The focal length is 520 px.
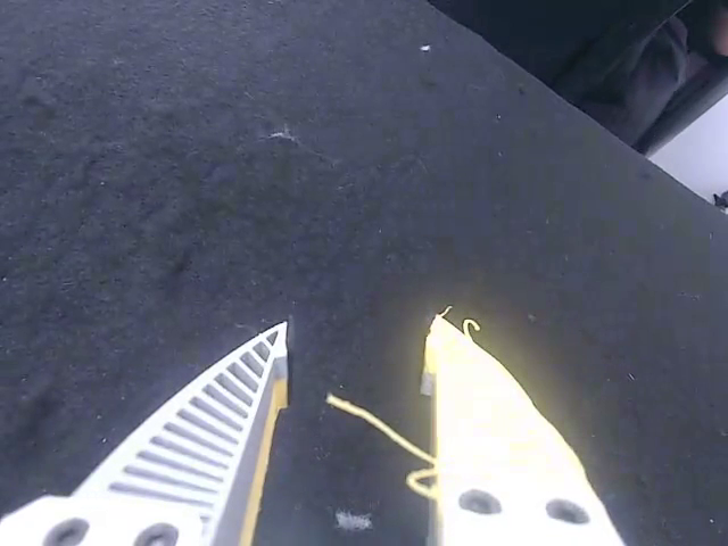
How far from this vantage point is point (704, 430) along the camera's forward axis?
10.91 inches

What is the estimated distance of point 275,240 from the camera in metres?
0.25

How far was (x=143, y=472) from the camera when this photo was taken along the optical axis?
84mm

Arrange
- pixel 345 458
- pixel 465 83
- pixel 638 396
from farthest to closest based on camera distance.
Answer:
pixel 465 83 → pixel 638 396 → pixel 345 458

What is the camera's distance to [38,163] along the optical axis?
0.761ft

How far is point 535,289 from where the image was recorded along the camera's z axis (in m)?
0.29

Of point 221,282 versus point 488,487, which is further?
point 221,282

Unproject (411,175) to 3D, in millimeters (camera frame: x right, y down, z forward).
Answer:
(36, -54, 304)

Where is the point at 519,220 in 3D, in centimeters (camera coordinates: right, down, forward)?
(10.3, -2.9, 31.5)

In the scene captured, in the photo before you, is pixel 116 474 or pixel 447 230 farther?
pixel 447 230

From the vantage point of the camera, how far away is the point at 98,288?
0.21 meters

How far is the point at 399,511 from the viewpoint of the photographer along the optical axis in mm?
203

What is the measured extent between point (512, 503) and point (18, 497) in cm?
16.4

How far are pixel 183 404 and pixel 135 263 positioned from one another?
0.14 m

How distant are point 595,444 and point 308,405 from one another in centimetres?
14.3

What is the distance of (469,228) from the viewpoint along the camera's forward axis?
0.30 m

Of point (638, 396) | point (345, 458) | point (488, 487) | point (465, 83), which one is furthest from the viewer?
point (465, 83)

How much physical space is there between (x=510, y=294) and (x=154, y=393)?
185 mm

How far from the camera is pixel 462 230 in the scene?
0.29 meters

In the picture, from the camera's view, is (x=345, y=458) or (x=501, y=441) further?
(x=345, y=458)

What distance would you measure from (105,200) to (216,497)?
0.19m

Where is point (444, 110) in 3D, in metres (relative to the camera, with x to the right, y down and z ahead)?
(0.063, -0.105, 0.347)

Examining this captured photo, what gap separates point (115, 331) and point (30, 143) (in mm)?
103
